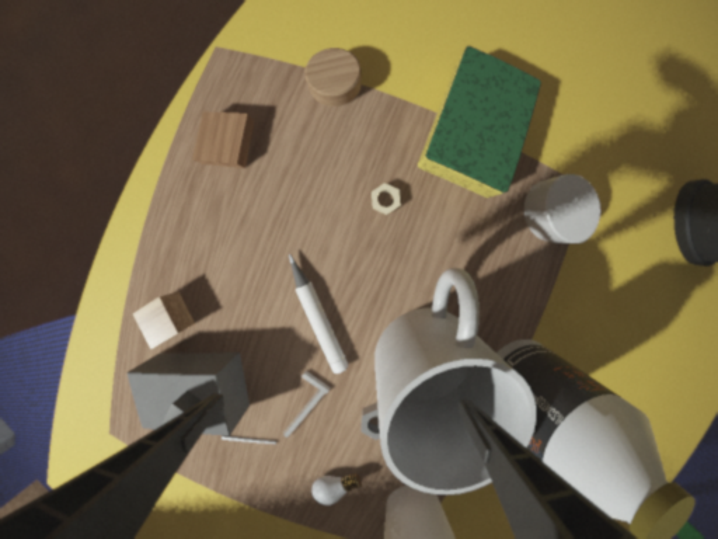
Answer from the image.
The direct distance between the marker at (319, 319) and point (665, 296) works out to 13.1 inches.
The camera's distance to the bulb at (334, 487) comes out to 10.3 inches.
The estimated depth of point (265, 421) from the camera is 10.9 inches.
The camera is separated from the marker at (319, 319) by 10.1 inches.
When the box at (194, 378) and the nut at (370, 427) are compared by camera distance, the farther is the nut.
For the bottle at (599, 442) versus the mug at (432, 406), closer to the camera is the bottle.
The range from the camera to the hex key at (309, 404) is 10.6 inches.
